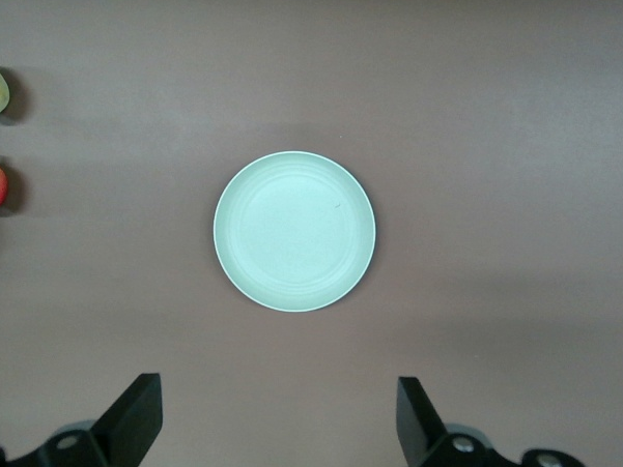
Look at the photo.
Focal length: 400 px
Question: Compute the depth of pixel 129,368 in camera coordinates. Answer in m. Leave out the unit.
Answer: 0.628

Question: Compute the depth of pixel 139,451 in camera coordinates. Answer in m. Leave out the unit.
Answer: 0.130

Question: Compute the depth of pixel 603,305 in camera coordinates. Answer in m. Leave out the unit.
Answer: 0.569

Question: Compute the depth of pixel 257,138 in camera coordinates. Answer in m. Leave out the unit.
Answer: 0.570

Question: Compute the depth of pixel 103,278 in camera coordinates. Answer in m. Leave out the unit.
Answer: 0.612

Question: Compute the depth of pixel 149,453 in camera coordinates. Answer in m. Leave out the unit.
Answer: 0.644

